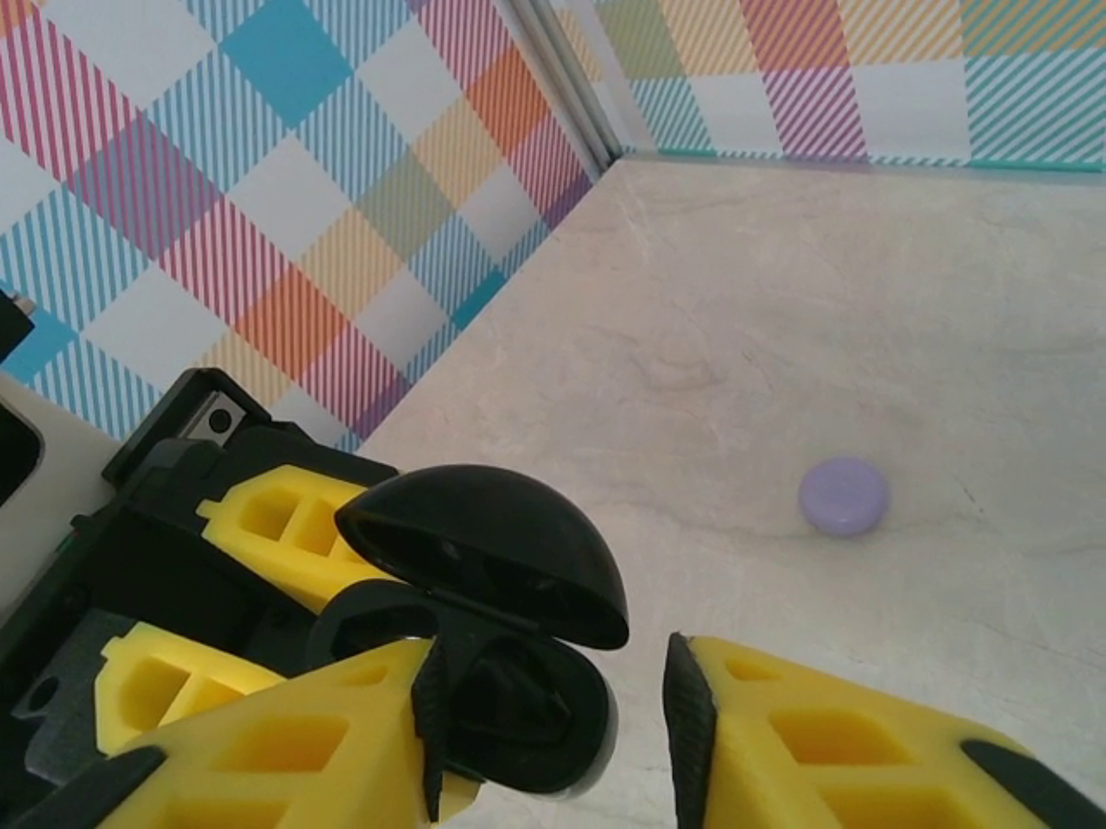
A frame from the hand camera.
<question>Of the raised lid and the small lilac round case, which sits deeper in the scene?</question>
<answer>the small lilac round case</answer>
<question>So how long's the raised lid?</question>
<answer>4.0cm</answer>
<question>What's the as-the-crow-flies distance from the raised lid at (488, 546) to the small lilac round case at (844, 496)?</question>
<answer>36.4cm</answer>
